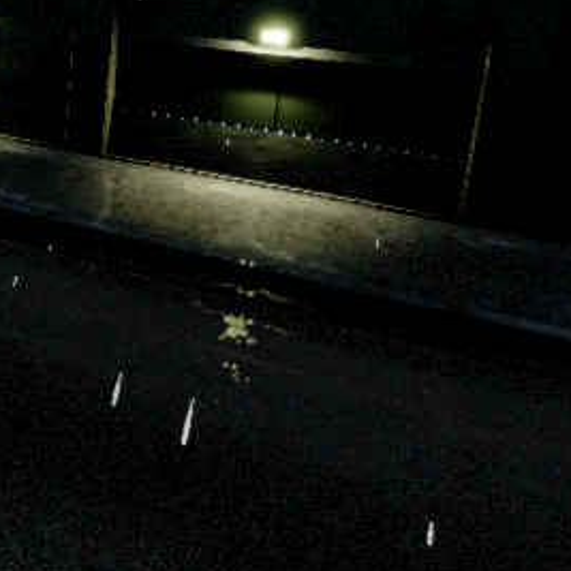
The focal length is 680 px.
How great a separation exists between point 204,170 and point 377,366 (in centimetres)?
783

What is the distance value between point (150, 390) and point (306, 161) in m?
8.33

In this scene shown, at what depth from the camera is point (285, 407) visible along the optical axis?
19.2 feet

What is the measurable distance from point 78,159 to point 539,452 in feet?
33.5

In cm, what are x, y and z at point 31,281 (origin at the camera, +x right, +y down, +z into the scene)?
(-279, -4, 728)

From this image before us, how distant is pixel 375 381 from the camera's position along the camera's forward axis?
6.61m

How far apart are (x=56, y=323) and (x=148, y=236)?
7.79ft

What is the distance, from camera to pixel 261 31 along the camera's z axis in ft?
41.4

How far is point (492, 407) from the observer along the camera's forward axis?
21.6 ft

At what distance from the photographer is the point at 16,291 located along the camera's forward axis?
6.95 meters

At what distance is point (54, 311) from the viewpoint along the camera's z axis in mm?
6689

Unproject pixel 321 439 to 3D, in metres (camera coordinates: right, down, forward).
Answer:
(0.20, 1.06, 5.54)

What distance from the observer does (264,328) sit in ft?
23.8

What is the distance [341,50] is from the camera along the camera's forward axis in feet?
40.8

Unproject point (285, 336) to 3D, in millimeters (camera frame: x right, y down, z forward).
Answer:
(-55, 445, 7157)

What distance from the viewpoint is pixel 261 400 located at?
588 cm
